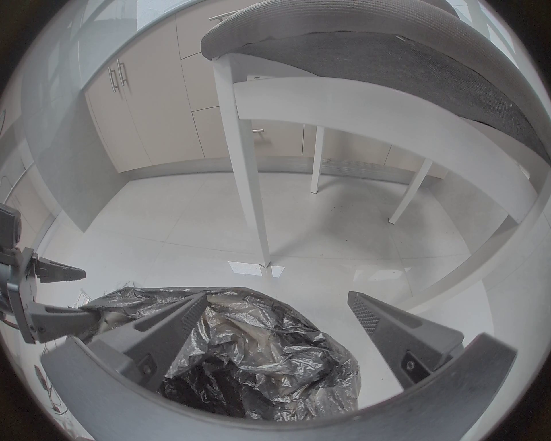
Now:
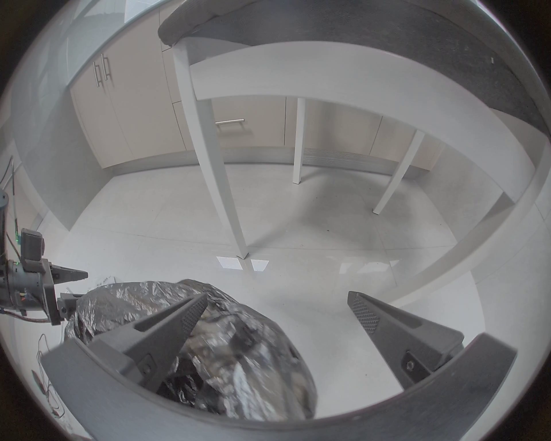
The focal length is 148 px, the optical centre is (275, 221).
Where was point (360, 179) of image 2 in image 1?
[375, 188]
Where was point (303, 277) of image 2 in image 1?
[323, 285]
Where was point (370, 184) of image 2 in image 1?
[385, 193]
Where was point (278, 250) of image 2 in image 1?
[299, 259]
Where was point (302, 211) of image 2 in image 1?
[321, 220]
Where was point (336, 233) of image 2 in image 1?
[354, 242]
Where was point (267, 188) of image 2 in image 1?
[286, 197]
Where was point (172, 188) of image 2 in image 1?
[191, 195]
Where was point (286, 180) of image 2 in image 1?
[304, 189]
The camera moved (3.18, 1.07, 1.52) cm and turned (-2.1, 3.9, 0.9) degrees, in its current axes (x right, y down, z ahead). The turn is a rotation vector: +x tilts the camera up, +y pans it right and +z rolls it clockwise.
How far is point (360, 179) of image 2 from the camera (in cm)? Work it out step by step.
In image 1: (375, 188)
Lens distortion: too large to triangulate
Estimated depth ~ 62.5 cm
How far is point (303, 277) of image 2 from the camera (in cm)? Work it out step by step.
In image 1: (323, 285)
Lens distortion: too large to triangulate
Estimated depth ~ 34.7 cm
